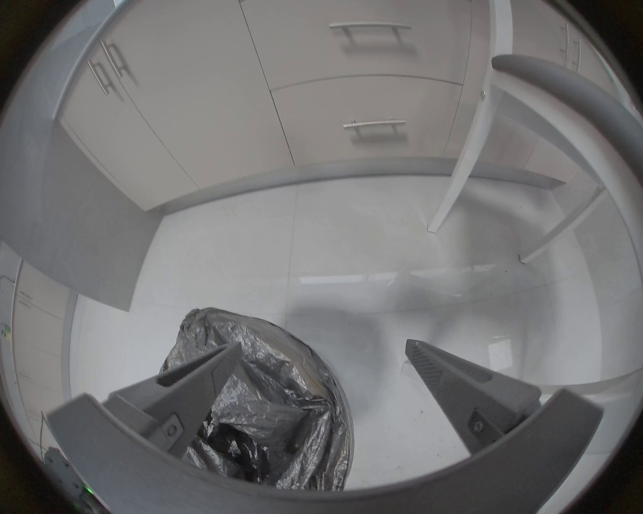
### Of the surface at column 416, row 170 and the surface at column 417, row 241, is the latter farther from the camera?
No.

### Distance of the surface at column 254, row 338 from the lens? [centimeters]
~14.8cm.

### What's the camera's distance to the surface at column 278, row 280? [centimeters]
~45.1cm.

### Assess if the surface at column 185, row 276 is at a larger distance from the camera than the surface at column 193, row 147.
Yes.

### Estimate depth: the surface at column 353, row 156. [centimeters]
~45.7cm.

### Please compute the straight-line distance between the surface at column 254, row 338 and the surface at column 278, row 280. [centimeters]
~30.7cm.

